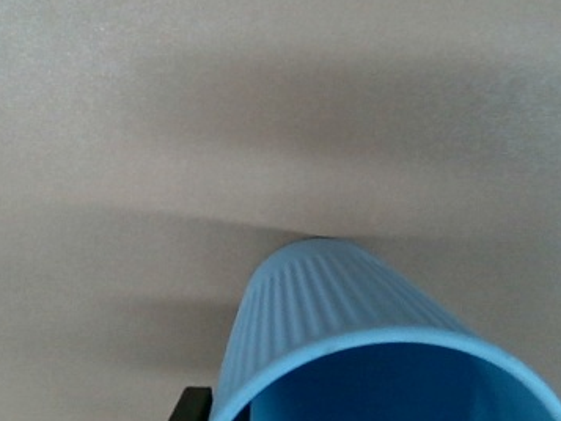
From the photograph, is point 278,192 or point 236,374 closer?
point 236,374

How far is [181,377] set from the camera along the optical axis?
8.91 inches

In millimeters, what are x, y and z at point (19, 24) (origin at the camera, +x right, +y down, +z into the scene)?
(-85, -61, 194)

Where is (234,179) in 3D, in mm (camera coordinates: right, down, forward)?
(-16, -11, 211)

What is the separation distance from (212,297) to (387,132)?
8.5 cm

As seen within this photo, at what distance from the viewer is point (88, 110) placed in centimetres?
20.2

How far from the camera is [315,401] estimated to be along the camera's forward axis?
0.224m

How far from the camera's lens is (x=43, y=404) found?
0.224m

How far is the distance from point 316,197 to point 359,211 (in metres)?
0.016

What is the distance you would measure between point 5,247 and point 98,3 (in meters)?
0.090

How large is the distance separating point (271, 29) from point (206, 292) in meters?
0.095

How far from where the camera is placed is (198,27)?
19.9 centimetres

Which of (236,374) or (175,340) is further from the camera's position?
(175,340)

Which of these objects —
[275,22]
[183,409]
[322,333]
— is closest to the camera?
[322,333]

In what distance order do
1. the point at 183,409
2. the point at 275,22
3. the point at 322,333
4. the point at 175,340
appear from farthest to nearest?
the point at 175,340, the point at 275,22, the point at 183,409, the point at 322,333

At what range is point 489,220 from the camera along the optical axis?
22.2 cm

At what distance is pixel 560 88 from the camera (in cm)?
21.3

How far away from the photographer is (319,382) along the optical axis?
0.232 meters

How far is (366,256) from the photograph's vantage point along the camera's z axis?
0.676ft

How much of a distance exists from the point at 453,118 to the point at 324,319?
0.112 metres

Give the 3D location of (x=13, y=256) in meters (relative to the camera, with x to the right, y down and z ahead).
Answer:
(-0.095, 0.017, 0.211)

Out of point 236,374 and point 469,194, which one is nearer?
point 236,374
